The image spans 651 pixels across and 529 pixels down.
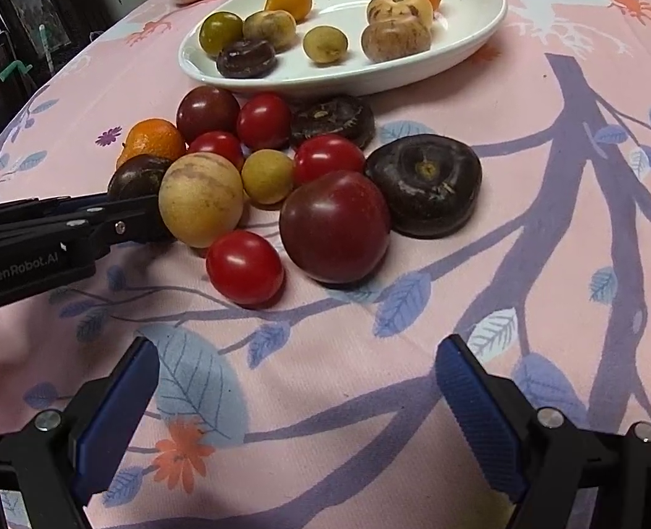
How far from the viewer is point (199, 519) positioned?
102 mm

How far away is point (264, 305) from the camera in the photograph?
0.15 meters

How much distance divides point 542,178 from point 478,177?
0.135 ft

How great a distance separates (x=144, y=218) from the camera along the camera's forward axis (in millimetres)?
154

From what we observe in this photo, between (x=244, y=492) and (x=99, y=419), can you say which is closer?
(x=99, y=419)

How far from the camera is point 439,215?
139 mm

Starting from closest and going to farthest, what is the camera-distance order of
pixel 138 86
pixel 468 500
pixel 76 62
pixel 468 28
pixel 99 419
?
1. pixel 99 419
2. pixel 468 500
3. pixel 468 28
4. pixel 138 86
5. pixel 76 62

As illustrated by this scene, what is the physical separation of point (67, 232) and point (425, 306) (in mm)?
125

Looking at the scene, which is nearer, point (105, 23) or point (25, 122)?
point (25, 122)

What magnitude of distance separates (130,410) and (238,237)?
7.5cm

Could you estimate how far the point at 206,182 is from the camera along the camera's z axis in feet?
0.48

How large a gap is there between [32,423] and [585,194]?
211 mm

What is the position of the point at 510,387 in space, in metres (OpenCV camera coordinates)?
(0.047, 0.031, 0.084)

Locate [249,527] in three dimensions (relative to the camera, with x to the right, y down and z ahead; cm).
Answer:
(-2.3, 8.6, 10.0)

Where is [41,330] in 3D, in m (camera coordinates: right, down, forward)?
(-0.155, 0.040, 0.165)

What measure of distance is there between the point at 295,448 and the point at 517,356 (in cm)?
8.0

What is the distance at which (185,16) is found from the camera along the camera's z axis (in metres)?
0.40

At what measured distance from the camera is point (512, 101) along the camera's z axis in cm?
18.4

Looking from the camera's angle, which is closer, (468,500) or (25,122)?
(468,500)

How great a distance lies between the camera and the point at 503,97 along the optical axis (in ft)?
0.62

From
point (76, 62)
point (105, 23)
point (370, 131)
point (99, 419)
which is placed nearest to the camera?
point (99, 419)

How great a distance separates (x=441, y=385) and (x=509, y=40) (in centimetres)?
24.6

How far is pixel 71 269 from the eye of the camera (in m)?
0.11
